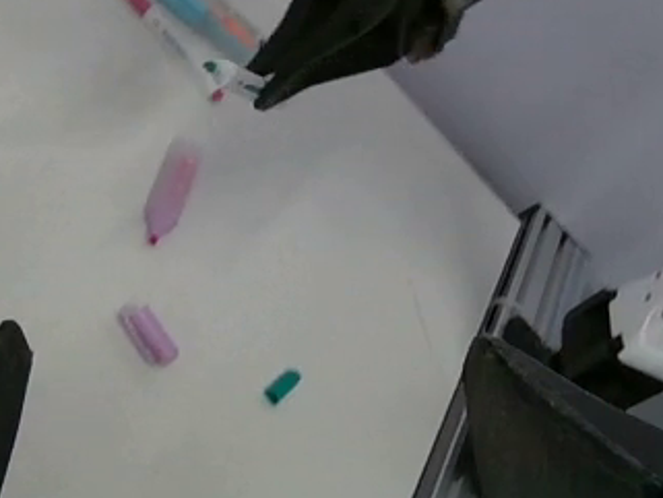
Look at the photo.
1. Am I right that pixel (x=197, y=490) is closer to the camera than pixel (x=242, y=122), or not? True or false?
true
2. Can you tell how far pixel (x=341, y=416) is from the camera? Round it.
61 cm
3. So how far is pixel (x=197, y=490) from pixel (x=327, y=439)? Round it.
12 cm
